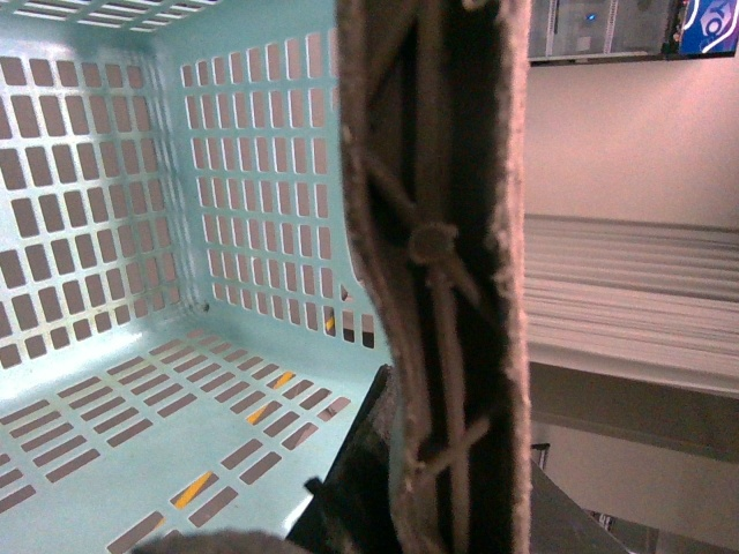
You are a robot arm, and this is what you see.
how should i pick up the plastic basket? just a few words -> grip the rim, keep it level
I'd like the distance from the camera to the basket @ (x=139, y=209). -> 31.8 cm
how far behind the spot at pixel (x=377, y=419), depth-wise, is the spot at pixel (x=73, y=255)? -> 21.8 cm
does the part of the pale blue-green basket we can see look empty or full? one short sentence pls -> the part of the basket in view looks empty.
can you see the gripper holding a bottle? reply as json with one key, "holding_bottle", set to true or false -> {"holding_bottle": false}
